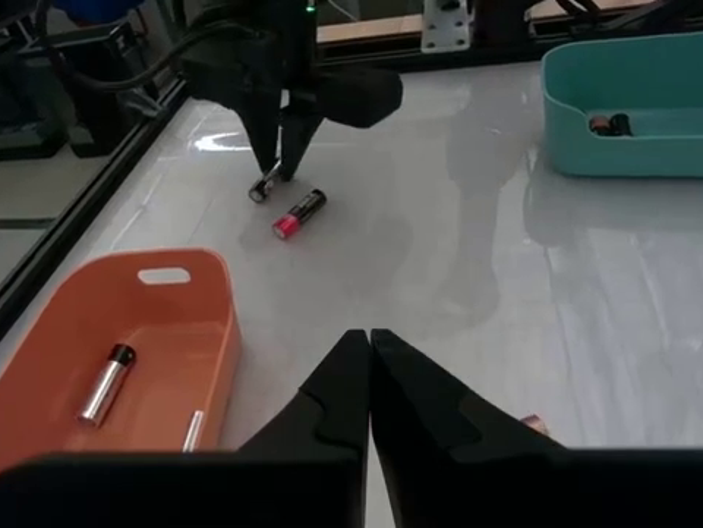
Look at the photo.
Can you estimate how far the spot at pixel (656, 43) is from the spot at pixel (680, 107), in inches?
approximately 2.2 inches

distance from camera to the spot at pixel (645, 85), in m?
approximately 0.383 meters

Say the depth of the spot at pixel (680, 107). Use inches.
approximately 15.2 inches

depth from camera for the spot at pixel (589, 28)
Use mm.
approximately 495 millimeters

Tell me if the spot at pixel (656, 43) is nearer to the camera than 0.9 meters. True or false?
true

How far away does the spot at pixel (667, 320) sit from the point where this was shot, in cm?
approximately 26.5 centimeters

